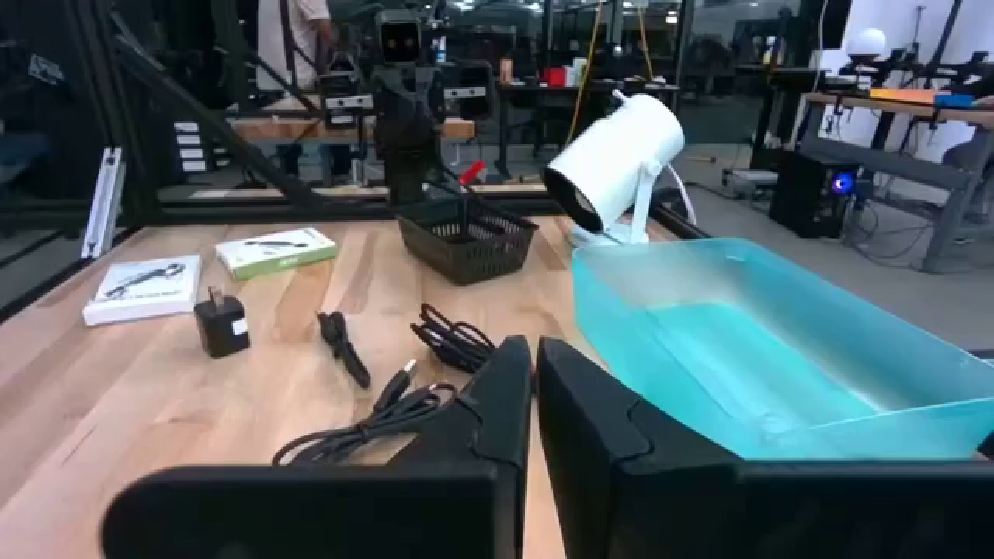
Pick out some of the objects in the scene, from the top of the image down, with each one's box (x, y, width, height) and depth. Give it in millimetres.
1. white desk lamp: [542, 90, 154, 157], 572 mm
2. black computer case: [769, 151, 91, 87], 3088 mm
3. black plastic basket: [398, 197, 141, 89], 647 mm
4. white and green box: [216, 228, 123, 52], 553 mm
5. teal plastic bin: [573, 239, 421, 221], 438 mm
6. white product box: [82, 255, 118, 71], 475 mm
7. black power adapter: [194, 287, 56, 72], 396 mm
8. black cable: [410, 304, 87, 70], 392 mm
9. black cable: [317, 312, 54, 76], 427 mm
10. black cable: [272, 363, 186, 103], 327 mm

